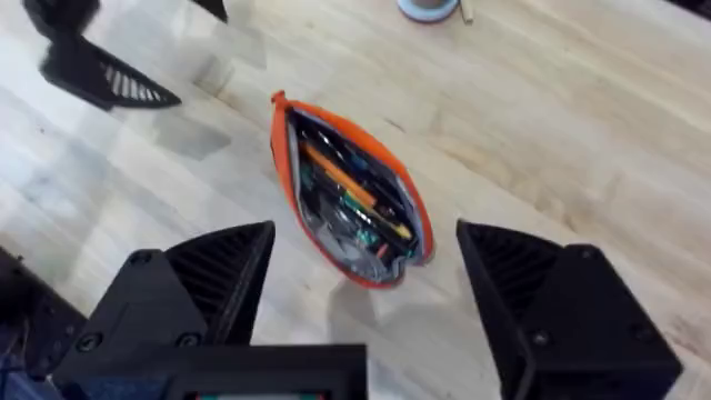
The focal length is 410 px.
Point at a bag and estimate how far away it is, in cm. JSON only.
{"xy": [291, 179], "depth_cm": 37.4}
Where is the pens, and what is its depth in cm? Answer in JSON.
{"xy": [346, 192], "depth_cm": 42.7}
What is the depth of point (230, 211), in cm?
47.4
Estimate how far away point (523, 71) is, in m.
0.489
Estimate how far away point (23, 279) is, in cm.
45.4
